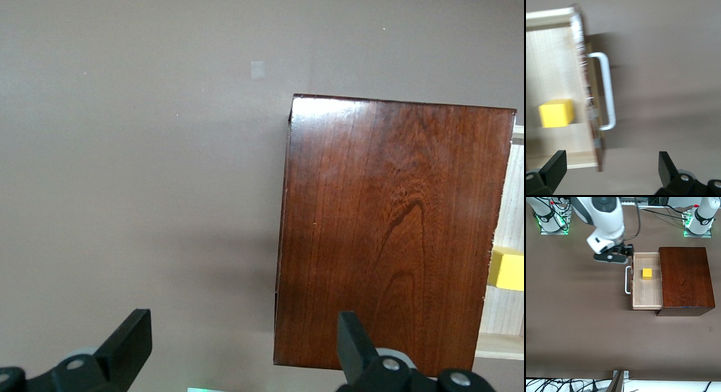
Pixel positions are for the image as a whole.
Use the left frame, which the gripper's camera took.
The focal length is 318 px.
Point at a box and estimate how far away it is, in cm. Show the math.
Location: (385, 229)
Edge pixels: (280, 228), (491, 244)
Size in the image = sqrt((491 - 280)^2 + (244 - 228)^2) = 212 px
True size ≈ 25.6 cm
Depth = focal length * true size / size in the image = 318 * 25.6 / 212 = 38.4 cm
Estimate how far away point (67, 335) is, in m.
0.640
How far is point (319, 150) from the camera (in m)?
0.370
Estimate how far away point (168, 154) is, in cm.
58.6
